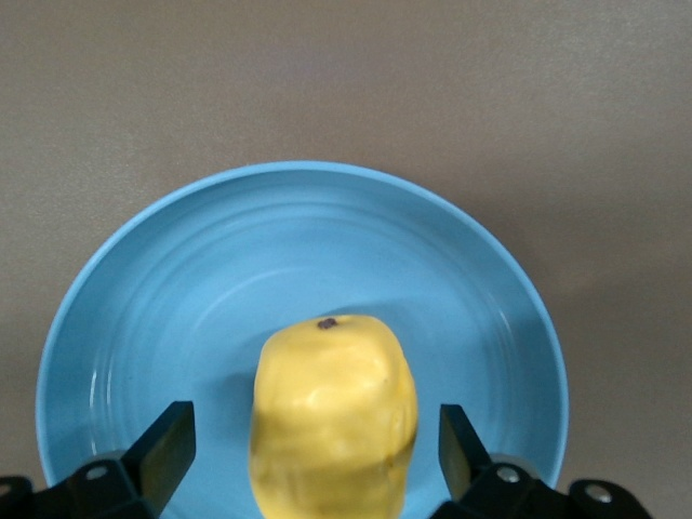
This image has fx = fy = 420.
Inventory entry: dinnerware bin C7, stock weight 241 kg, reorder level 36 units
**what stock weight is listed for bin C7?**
The listed stock weight for bin C7 is 241 kg.

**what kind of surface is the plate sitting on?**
A plain brownish-grey surface

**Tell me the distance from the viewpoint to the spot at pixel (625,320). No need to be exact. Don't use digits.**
one hundred seventy-seven millimetres

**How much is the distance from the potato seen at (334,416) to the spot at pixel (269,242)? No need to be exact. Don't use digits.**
seventy millimetres

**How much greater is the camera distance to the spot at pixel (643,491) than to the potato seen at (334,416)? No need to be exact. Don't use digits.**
fifty-three millimetres

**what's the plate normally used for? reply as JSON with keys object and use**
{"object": "plate", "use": "holding or serving food"}

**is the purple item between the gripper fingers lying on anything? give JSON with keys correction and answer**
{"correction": "the item between the fingers is yellow, not purple", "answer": "yes, it is on a blue plate"}

